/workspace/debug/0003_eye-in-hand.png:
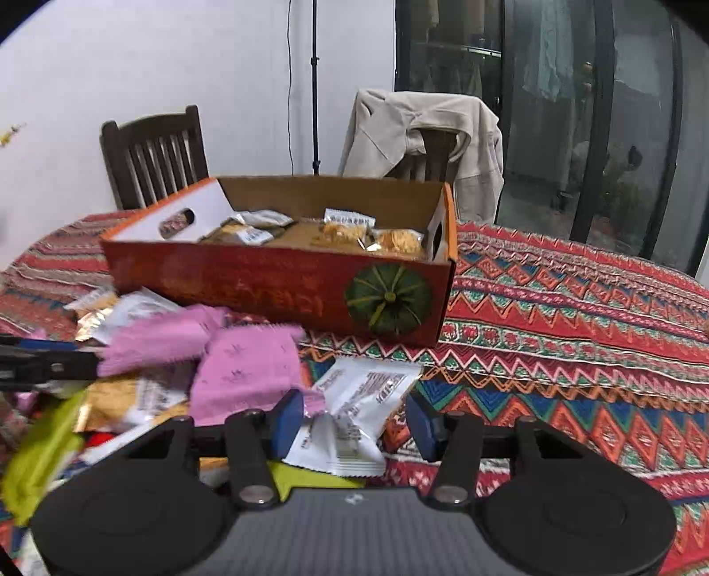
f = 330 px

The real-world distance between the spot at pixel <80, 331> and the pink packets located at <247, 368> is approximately 198 millimeters.
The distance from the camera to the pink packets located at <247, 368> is 178 millimeters.
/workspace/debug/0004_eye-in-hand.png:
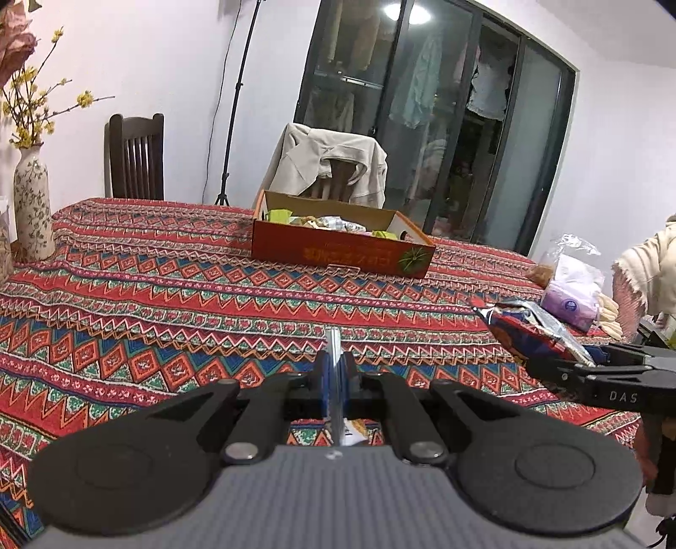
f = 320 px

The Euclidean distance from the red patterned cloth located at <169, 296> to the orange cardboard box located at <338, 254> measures 283 millimeters.
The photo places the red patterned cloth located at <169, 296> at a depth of 374 millimeters.
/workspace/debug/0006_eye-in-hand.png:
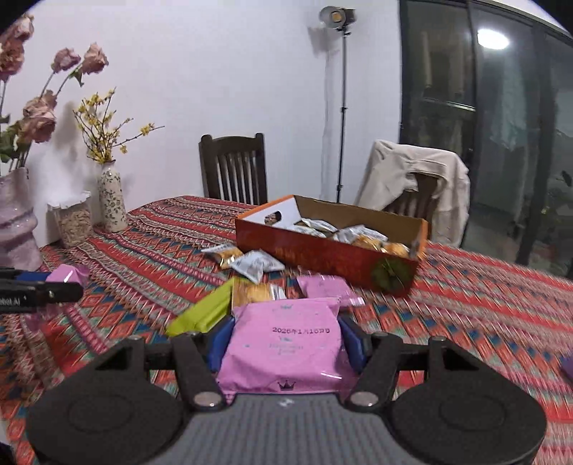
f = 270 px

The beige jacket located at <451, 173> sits 994 millimeters from the camera.
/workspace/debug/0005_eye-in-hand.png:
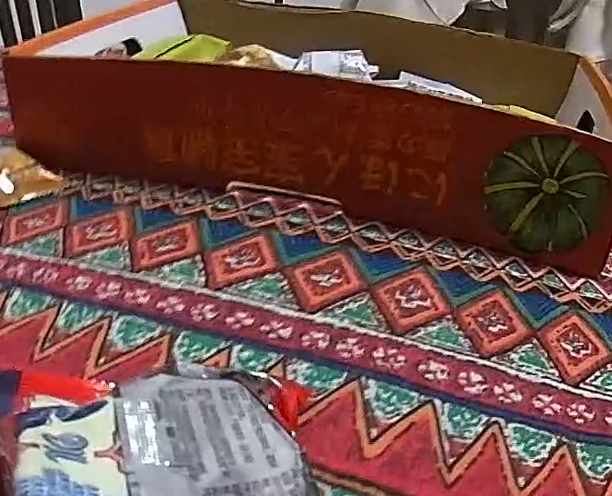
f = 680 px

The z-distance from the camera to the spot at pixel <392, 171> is 315 millimeters.
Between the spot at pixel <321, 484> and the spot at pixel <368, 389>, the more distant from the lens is the spot at pixel <368, 389>.
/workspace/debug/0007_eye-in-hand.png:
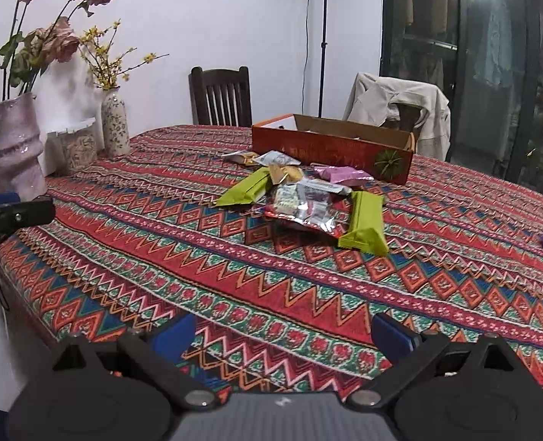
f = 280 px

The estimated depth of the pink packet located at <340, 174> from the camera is 452 millimeters.
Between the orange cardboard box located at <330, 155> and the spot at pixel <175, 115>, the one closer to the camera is the orange cardboard box located at <330, 155>.
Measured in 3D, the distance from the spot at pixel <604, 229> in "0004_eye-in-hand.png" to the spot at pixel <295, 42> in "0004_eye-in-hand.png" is 2830 millimeters.
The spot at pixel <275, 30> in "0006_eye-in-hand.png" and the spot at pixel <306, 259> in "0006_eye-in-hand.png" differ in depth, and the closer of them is the spot at pixel <306, 259> in "0006_eye-in-hand.png".
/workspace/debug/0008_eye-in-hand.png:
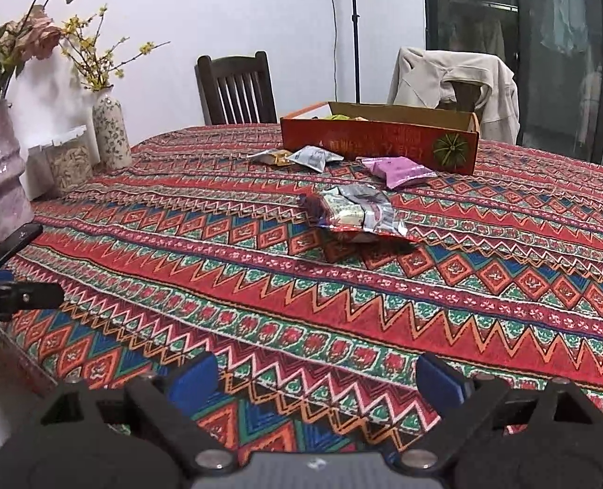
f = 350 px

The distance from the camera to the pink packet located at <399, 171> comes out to 445 millimeters.
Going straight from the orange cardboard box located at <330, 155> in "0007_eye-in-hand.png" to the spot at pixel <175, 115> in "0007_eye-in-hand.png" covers 746 millimeters.
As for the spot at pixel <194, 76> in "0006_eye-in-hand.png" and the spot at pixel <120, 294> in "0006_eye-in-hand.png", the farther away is the spot at pixel <194, 76> in "0006_eye-in-hand.png".
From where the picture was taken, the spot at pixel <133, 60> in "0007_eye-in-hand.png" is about 757 millimeters away.
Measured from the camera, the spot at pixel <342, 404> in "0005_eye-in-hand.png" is 214 millimeters away.
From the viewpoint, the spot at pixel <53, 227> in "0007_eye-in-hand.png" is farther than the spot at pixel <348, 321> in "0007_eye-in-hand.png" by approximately 141 millimeters.
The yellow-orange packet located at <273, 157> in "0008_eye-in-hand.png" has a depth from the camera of 557 millimeters.
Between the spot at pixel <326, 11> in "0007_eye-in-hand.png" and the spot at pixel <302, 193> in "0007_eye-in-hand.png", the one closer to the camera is the spot at pixel <302, 193> in "0007_eye-in-hand.png".
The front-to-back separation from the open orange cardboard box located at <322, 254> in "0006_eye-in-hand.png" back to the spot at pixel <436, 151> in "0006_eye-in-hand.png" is 611 millimeters.
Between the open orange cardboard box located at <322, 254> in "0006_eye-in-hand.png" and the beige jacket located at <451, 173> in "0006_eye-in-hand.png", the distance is 969 millimeters.
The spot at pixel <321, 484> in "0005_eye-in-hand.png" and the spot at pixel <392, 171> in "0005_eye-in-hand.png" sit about 171 millimeters from each other.
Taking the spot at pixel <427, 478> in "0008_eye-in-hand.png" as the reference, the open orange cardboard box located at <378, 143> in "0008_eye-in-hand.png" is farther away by 481 millimeters.
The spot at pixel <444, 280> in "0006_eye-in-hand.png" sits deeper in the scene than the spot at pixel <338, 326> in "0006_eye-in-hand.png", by 305 millimeters.
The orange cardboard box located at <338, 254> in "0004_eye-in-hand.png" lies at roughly 536 millimeters from the camera.
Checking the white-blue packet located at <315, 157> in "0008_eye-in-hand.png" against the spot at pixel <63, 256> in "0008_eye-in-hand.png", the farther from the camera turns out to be the white-blue packet located at <315, 157> in "0008_eye-in-hand.png".
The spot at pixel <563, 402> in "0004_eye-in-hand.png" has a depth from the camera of 324 millimeters.
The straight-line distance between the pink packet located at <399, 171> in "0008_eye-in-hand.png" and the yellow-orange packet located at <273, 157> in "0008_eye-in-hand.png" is 213 millimeters.
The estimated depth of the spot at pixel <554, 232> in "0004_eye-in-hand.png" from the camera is 2407 millimeters.
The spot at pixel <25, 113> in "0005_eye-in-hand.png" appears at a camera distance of 353 millimeters.
